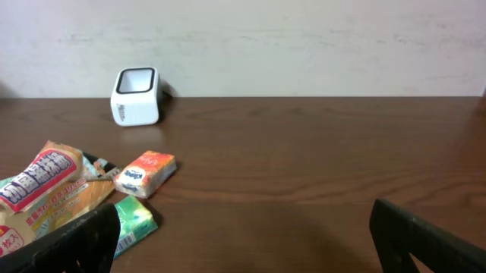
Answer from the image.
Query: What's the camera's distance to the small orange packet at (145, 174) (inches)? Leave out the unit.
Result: 12.4
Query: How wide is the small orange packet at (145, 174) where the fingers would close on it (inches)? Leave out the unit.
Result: 2.0
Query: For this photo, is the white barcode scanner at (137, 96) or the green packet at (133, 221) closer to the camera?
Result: green packet
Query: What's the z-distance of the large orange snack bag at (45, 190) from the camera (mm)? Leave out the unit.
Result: 257
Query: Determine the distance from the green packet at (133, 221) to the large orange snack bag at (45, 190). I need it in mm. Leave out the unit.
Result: 96
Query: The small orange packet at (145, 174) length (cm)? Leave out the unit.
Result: 7.3
